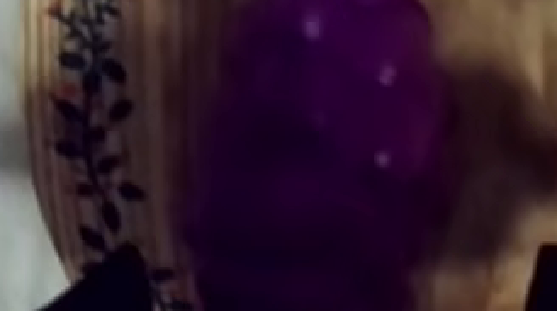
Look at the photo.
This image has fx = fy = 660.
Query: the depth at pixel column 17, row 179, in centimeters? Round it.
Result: 20
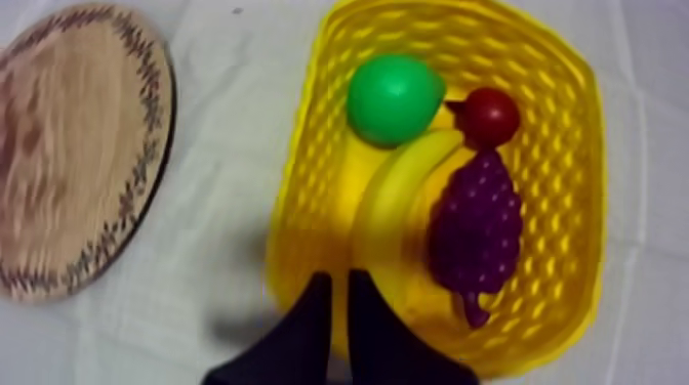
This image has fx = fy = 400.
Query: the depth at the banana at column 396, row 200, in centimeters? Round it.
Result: 27
